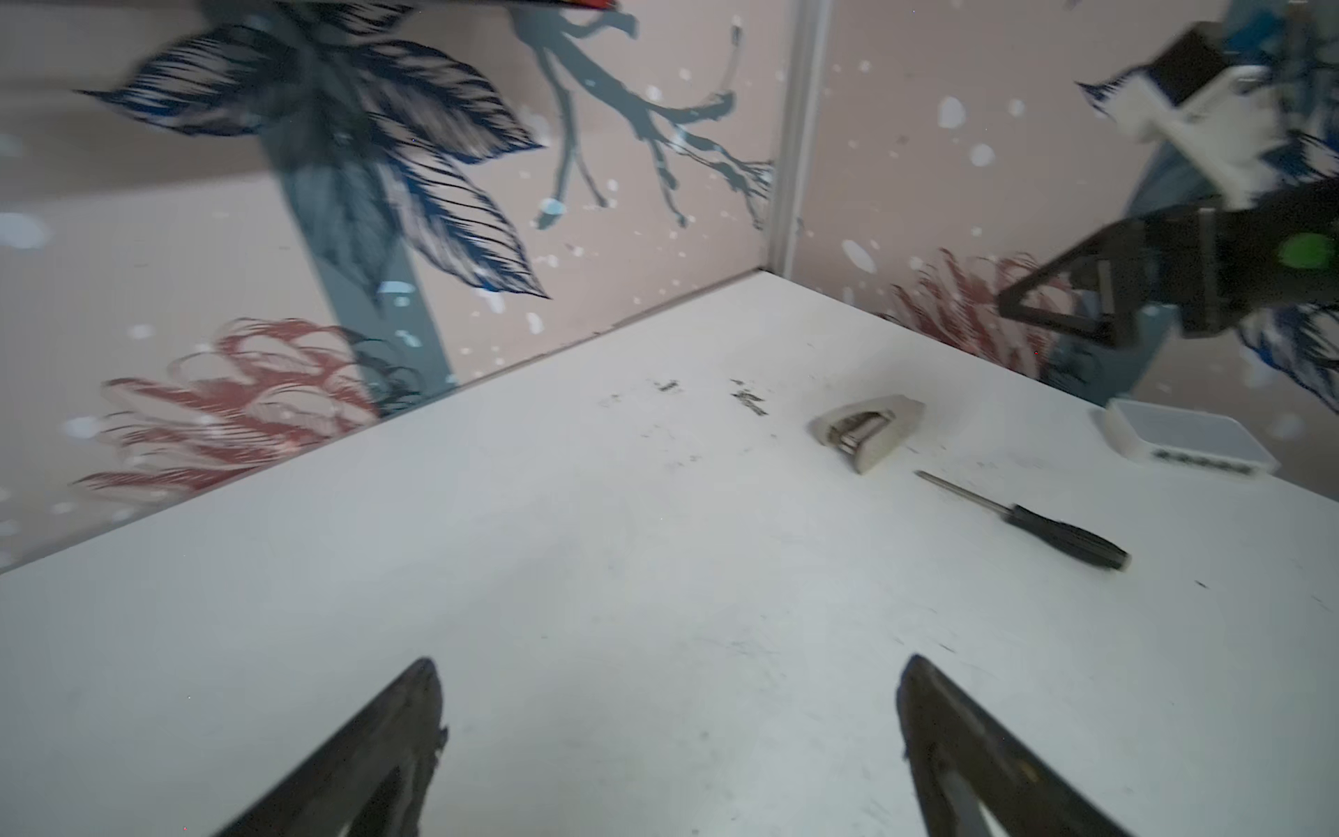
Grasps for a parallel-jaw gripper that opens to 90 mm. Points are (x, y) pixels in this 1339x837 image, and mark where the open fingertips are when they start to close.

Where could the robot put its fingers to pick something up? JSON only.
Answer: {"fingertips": [[995, 511], [1130, 573]]}

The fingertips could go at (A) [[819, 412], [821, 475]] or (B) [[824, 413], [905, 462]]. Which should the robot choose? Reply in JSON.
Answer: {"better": "B", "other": "off_balance"}

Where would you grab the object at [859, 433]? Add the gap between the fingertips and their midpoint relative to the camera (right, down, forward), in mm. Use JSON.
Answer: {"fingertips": [[813, 421], [884, 465]], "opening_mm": 77, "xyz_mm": [173, 30, 450]}

